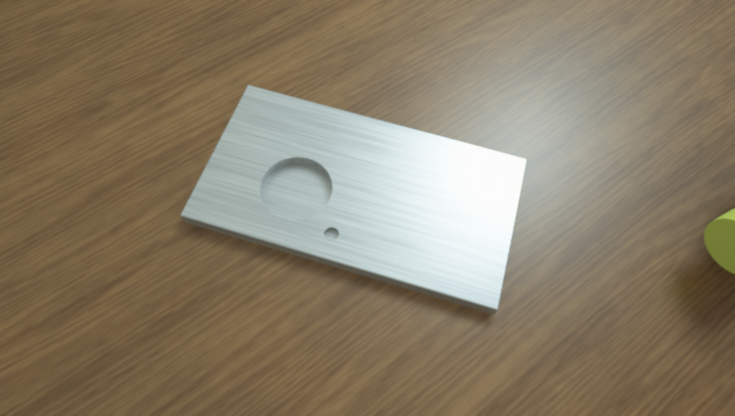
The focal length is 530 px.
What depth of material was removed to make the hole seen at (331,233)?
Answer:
0.4 centimetres.
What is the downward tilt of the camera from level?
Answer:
63°.
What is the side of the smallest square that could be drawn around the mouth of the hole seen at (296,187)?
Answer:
3.7 centimetres.
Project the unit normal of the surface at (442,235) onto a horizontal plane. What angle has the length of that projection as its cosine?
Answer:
90°.
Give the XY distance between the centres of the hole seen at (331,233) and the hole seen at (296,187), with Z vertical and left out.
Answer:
3.2 centimetres.
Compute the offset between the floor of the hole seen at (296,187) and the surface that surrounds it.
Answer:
0.6 centimetres.
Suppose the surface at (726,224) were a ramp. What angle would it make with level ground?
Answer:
89°.
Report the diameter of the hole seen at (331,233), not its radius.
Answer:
0.7 centimetres.
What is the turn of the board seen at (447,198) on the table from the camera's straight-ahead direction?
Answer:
77°.
